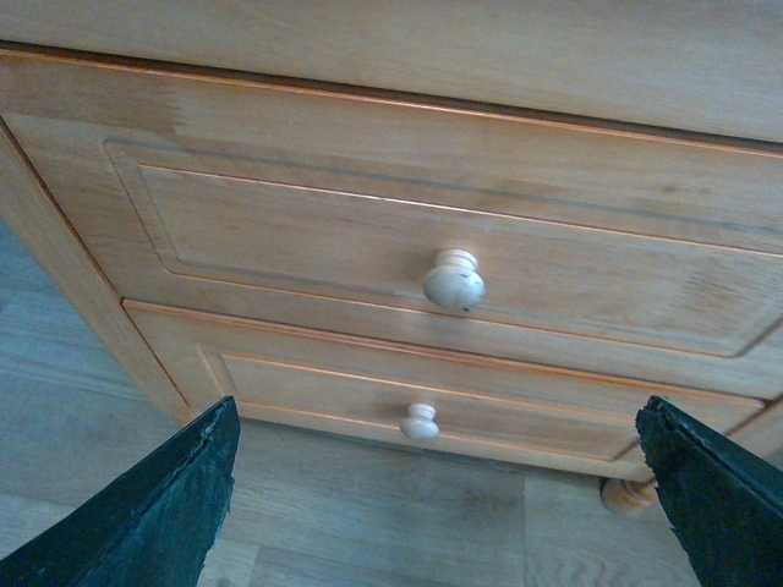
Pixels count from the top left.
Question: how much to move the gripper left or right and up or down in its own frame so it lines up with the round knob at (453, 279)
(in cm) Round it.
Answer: The alignment correction needed for the round knob at (453, 279) in the gripper's frame is 2 cm right and 2 cm down.

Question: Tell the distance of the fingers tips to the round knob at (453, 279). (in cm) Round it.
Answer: The straight-line distance between the gripper tips and the round knob at (453, 279) is 10 cm.

